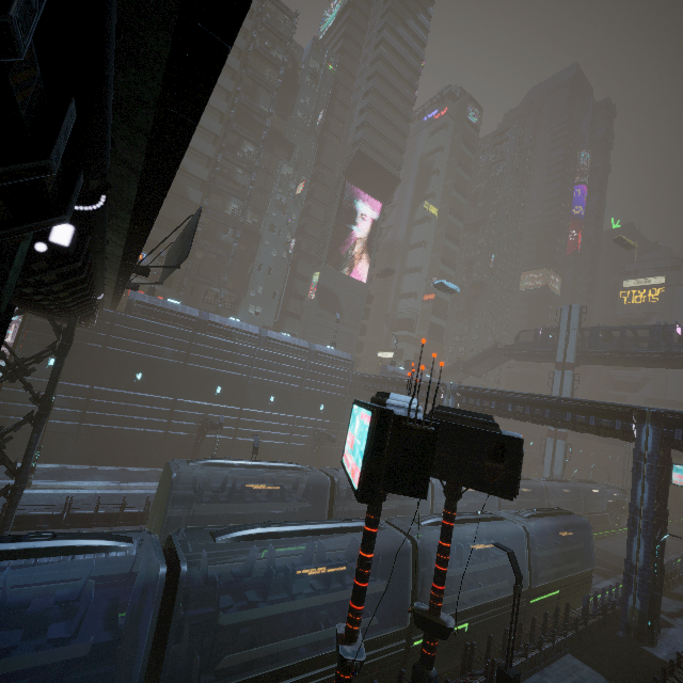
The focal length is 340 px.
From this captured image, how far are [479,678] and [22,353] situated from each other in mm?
31876

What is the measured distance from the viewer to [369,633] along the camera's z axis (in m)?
12.1

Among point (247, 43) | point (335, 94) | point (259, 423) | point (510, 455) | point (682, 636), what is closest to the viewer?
point (510, 455)

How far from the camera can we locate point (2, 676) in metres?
7.86

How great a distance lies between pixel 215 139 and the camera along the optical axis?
41781 millimetres

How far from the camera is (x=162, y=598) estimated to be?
859cm

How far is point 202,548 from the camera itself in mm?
14289

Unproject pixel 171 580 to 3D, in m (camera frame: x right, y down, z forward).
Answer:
(-4.20, 5.88, 8.42)

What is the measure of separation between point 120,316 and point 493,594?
30551mm

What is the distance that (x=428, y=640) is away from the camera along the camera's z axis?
24.6 ft

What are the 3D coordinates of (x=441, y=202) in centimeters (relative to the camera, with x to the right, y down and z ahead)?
(2317, -3234, 7931)

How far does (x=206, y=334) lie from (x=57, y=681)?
25.9 metres

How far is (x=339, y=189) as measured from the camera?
52781 millimetres

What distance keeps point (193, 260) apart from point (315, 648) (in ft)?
135

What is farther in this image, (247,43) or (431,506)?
(247,43)

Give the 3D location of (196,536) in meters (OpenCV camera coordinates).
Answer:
(-6.82, 9.19, 16.11)

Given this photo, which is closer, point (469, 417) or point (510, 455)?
point (510, 455)

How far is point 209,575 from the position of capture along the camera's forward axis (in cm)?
985

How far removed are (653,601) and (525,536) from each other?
27.4 feet

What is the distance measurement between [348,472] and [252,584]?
21.9 feet

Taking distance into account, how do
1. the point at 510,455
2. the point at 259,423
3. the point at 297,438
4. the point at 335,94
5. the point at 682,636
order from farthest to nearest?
the point at 335,94
the point at 297,438
the point at 259,423
the point at 682,636
the point at 510,455

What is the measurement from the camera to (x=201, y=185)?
41.3 m

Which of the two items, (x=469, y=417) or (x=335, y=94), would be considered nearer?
(x=469, y=417)
